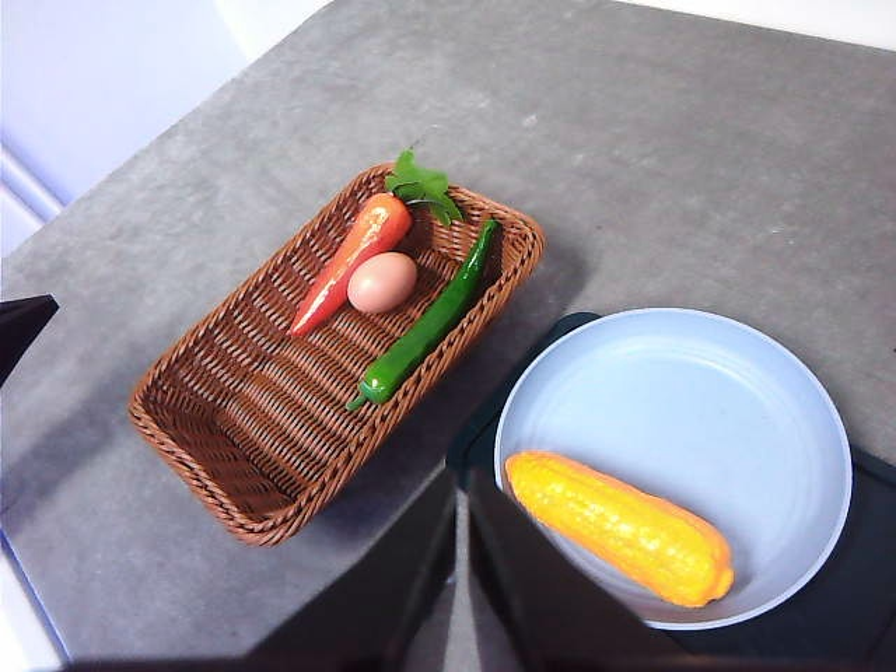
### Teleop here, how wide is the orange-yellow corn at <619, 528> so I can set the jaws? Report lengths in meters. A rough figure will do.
The orange-yellow corn at <619, 528>: about 0.04 m.

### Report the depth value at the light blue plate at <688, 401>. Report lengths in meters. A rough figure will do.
I'd estimate 0.41 m.

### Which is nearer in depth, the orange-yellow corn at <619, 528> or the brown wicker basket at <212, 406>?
The orange-yellow corn, it seems.

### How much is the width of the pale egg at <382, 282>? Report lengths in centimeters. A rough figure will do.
About 5 cm, judging by the image.

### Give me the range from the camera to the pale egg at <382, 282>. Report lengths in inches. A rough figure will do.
19 in, roughly.

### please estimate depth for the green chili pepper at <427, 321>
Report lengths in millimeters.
About 465 mm.

